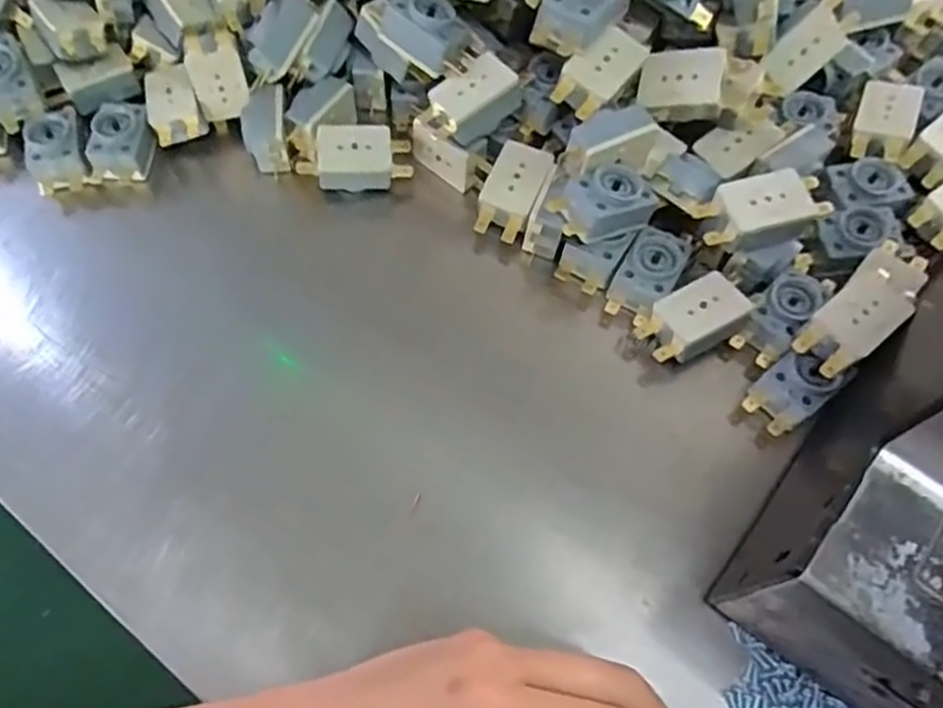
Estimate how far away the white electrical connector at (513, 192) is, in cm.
34.9
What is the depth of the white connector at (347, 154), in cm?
35.8
